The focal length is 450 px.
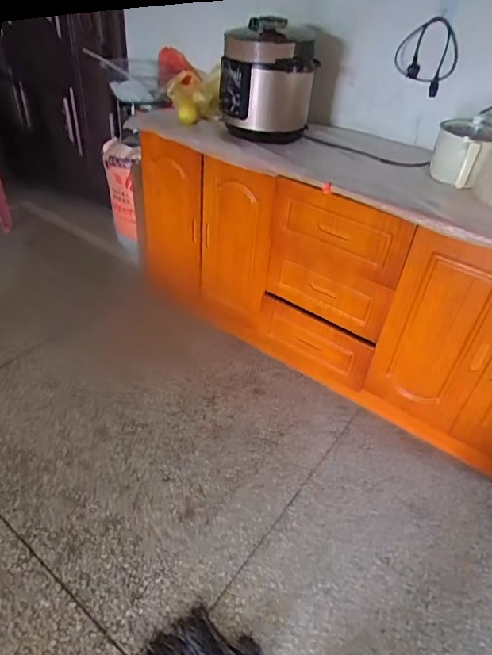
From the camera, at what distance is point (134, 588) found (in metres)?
1.055

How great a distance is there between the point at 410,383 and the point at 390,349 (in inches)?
5.04

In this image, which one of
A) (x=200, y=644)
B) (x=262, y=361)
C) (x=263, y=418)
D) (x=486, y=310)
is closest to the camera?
(x=200, y=644)

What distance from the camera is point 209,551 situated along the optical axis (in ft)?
3.691

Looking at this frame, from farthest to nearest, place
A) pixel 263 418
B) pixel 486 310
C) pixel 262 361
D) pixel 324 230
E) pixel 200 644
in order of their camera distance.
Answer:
pixel 262 361
pixel 263 418
pixel 324 230
pixel 486 310
pixel 200 644

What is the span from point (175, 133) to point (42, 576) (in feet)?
4.140

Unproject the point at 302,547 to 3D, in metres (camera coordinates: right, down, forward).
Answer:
(0.144, 0.558, 1.148)

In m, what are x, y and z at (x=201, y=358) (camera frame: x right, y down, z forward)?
(-0.159, 0.108, 1.605)

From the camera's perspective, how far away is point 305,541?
116.3 centimetres

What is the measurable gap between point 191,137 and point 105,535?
3.763ft

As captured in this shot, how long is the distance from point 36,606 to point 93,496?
0.887ft

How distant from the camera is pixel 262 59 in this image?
1.292 m

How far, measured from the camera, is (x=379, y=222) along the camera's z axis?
1129 mm

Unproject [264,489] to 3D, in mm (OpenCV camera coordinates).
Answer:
(52, 453, 1266)

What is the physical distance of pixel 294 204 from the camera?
1227 mm

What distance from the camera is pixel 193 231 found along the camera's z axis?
156.0 cm

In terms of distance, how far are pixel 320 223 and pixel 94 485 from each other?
3.109 feet

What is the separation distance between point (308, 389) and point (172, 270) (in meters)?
0.653

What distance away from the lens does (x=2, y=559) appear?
1.084 meters

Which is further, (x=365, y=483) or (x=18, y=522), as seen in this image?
(x=365, y=483)

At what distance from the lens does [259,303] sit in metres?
1.547

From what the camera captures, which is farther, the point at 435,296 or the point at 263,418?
the point at 263,418

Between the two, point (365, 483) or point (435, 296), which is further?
point (365, 483)
